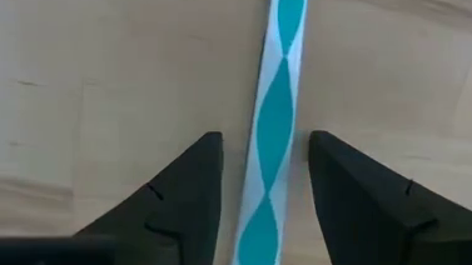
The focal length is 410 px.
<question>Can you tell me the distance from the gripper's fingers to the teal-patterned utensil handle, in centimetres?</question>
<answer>2.1</answer>
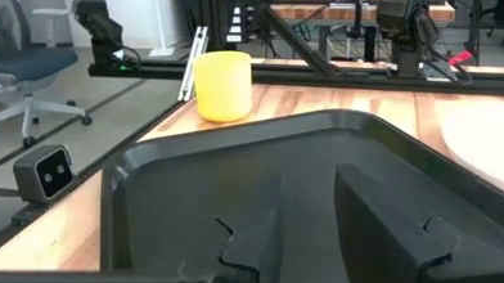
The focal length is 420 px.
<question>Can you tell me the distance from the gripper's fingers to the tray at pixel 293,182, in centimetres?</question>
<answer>34.9</answer>
